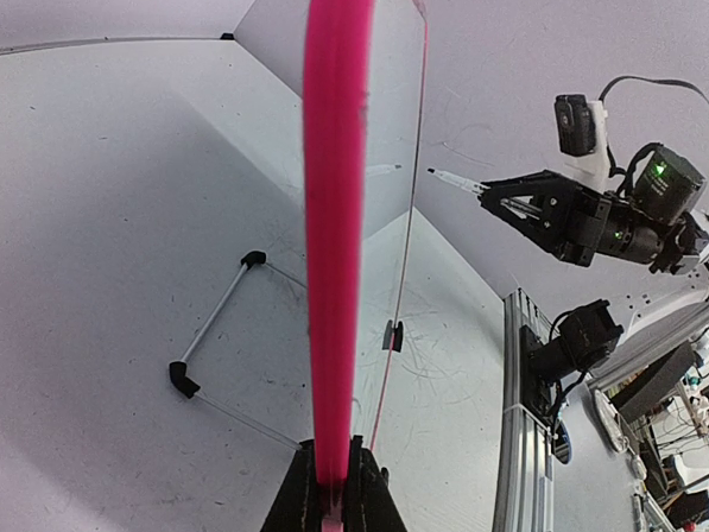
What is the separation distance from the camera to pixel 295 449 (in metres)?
0.266

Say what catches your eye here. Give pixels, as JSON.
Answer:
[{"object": "black wire stand", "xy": [183, 379]}]

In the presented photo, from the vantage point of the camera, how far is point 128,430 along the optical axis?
0.644 feet

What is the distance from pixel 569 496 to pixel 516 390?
190 mm

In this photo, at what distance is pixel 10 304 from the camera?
18.1 centimetres

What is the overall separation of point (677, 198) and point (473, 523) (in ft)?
1.174

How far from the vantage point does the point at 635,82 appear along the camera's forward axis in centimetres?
50.8

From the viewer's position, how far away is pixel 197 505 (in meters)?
0.196

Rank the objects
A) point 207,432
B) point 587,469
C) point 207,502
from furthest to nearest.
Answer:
point 587,469, point 207,432, point 207,502

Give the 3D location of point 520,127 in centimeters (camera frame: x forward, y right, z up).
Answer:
(61.1, 28.0, 22.9)

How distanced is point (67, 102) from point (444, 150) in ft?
1.877

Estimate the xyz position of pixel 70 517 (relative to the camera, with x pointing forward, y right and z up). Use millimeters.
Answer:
(143, -143, -131)

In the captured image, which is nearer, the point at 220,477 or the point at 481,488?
the point at 220,477

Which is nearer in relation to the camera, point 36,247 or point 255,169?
point 36,247

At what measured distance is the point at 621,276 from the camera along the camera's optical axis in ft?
2.148

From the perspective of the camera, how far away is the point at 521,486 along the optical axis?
0.396 metres

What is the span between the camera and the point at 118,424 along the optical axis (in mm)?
194

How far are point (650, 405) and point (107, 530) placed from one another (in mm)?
1692
